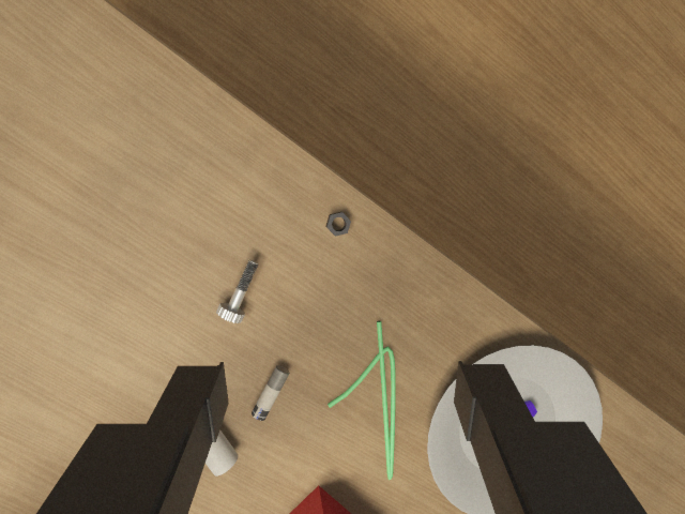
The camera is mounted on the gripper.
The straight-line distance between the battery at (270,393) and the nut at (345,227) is 16.4 cm.
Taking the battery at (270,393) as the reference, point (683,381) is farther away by 100.4 cm.
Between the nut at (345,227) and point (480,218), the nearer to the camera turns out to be the nut at (345,227).
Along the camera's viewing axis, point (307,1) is 106.2 cm out.
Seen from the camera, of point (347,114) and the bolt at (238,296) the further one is point (347,114).
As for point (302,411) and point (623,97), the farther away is point (623,97).
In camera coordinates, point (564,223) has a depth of 126.0 cm.
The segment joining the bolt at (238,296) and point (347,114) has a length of 83.4 cm.
